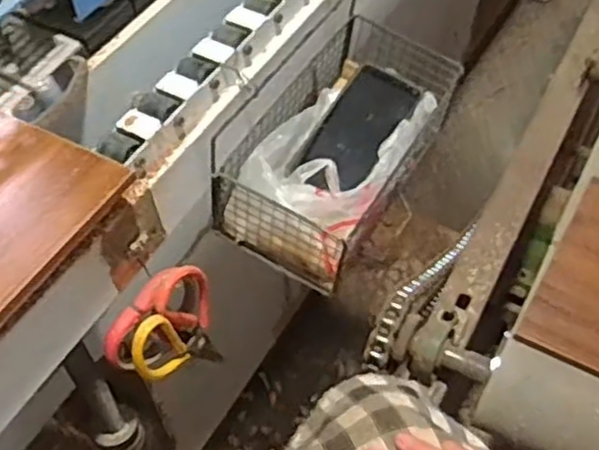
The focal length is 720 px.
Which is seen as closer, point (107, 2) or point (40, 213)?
point (40, 213)

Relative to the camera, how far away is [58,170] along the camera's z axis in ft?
1.70

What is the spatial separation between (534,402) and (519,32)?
5.764ft

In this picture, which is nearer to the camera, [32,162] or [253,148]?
[32,162]

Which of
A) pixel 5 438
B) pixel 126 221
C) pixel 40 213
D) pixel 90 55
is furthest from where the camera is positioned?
pixel 5 438

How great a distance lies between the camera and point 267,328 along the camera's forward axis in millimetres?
1340

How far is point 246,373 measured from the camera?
131.6 cm

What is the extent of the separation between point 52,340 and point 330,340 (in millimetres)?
1048

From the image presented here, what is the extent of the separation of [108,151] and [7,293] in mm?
135

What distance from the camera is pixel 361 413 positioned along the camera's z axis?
601mm

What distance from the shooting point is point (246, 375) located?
1317 mm

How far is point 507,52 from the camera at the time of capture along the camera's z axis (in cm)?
211.5

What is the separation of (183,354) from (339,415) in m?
0.16

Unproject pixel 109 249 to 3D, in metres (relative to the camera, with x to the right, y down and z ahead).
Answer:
(-0.142, 0.020, 0.547)

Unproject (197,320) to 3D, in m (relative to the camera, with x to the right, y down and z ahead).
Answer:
(-0.094, 0.090, 0.664)

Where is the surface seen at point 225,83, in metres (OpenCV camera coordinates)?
(-0.061, -0.116, 0.619)

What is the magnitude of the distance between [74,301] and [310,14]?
13.71 inches

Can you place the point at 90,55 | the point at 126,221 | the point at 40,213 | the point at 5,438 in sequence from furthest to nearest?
the point at 5,438, the point at 90,55, the point at 126,221, the point at 40,213

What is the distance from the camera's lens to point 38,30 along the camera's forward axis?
0.62 meters

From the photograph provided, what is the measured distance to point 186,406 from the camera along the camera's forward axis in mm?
1273

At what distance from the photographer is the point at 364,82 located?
2.665 ft

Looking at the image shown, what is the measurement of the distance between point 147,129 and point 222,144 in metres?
0.09

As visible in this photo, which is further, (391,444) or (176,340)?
(176,340)
